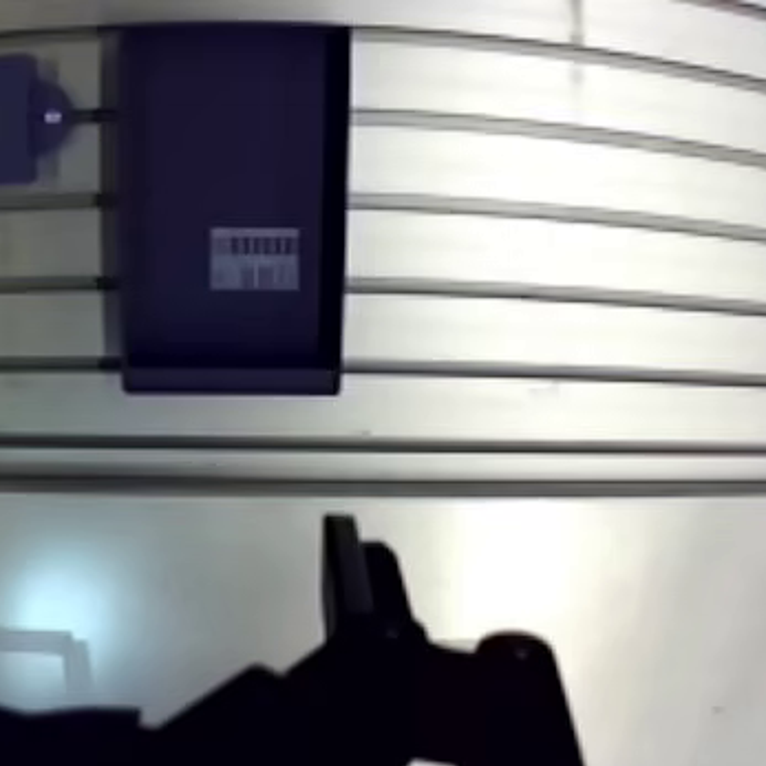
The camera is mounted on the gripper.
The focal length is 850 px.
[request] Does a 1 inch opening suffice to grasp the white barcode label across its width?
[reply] No
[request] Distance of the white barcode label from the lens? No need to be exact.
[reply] 19 inches
